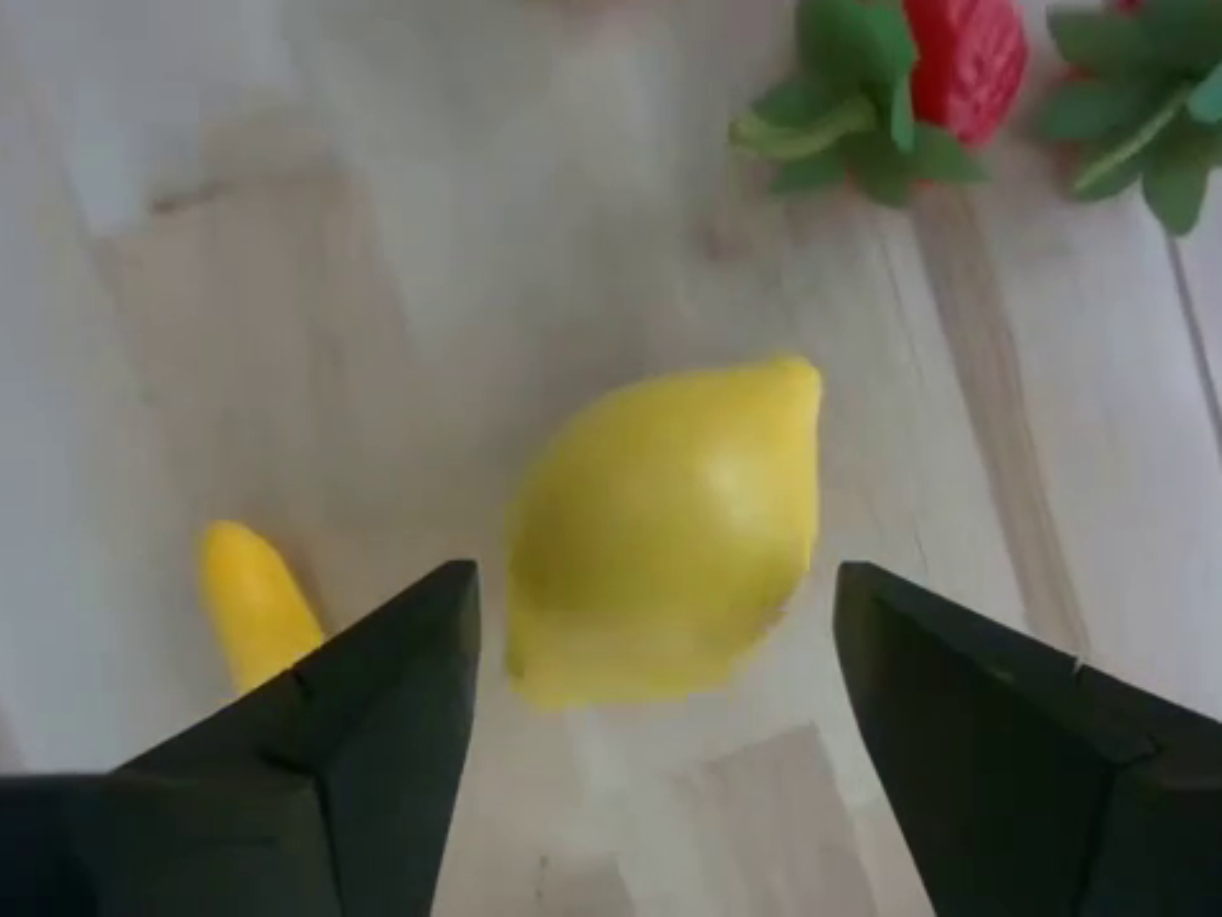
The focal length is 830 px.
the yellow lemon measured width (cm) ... 4.3
